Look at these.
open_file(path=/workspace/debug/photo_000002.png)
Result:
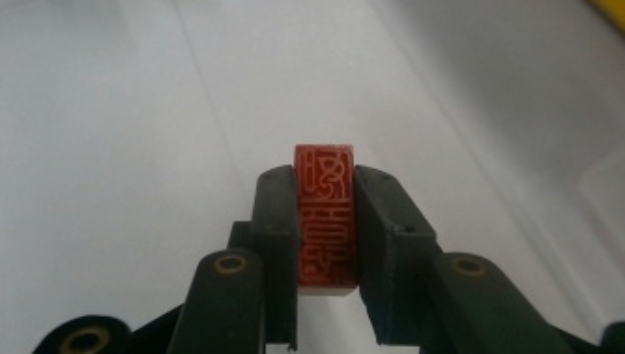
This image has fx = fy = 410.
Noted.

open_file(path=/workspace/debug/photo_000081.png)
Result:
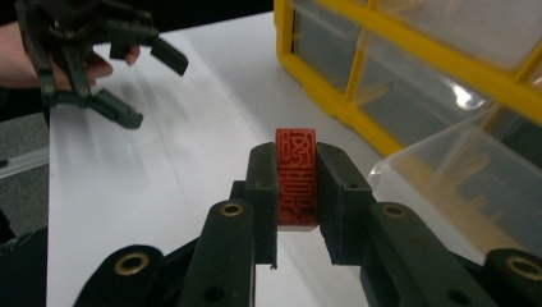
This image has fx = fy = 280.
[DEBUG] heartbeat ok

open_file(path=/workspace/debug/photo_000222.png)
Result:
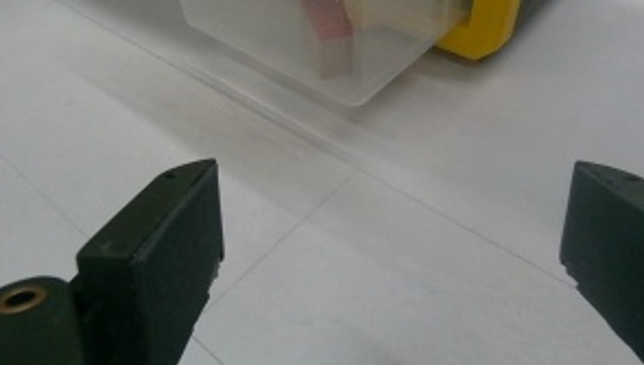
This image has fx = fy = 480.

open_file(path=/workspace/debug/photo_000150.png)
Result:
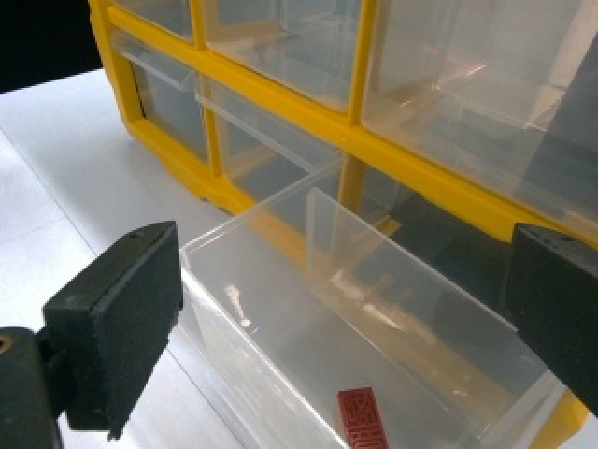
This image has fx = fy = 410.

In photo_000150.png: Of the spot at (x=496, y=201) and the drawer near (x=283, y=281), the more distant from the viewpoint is the drawer near (x=283, y=281).
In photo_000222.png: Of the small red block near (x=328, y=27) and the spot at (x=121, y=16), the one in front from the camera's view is the small red block near (x=328, y=27).
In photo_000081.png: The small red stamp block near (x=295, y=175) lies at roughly 95 millimeters from the camera.
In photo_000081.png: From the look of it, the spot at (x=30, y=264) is 302 millimeters from the camera.
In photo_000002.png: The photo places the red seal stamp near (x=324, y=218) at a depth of 93 millimeters.
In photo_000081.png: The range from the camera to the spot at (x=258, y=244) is 76 millimeters.
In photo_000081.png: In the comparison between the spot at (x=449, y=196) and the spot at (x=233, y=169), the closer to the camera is the spot at (x=449, y=196).
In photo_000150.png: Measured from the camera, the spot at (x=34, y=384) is 53 millimeters away.
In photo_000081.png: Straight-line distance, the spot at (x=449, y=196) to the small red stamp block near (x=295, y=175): 158 millimeters.
